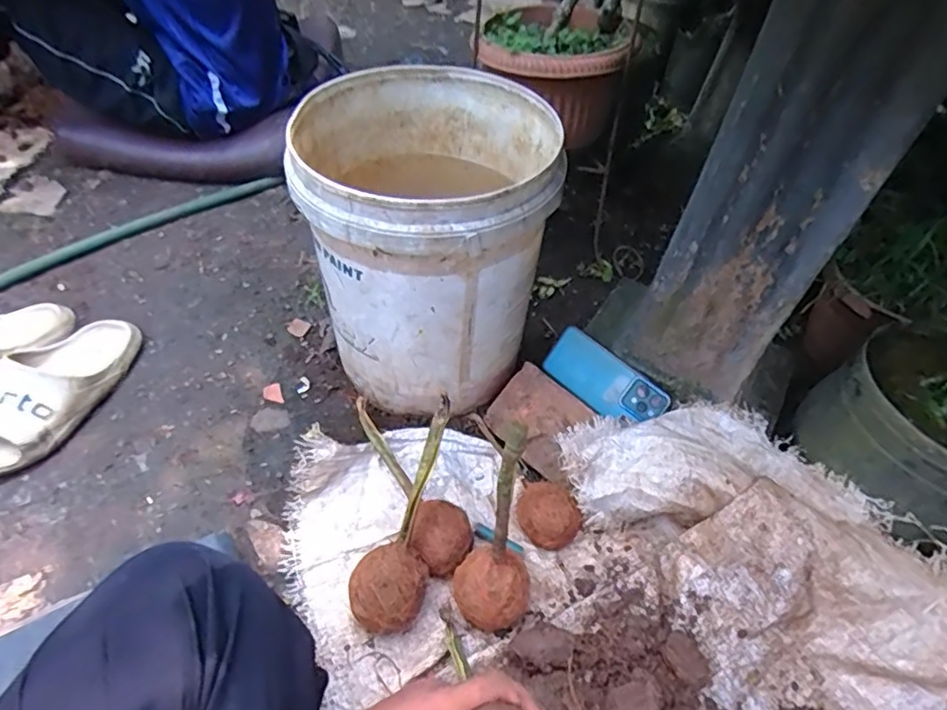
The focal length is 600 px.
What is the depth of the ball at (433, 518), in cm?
72.6
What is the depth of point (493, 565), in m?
0.528
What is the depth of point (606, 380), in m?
0.796
